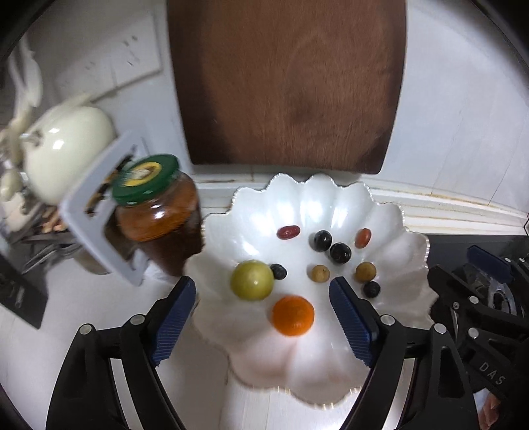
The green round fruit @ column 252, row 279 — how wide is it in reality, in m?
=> 0.049
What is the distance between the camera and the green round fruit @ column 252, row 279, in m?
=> 0.205
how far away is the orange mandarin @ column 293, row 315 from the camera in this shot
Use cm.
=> 18.3
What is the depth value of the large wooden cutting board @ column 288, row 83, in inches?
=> 7.1
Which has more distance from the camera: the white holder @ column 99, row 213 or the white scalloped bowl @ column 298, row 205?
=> white scalloped bowl
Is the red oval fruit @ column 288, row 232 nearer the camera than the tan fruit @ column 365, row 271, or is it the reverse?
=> tan fruit
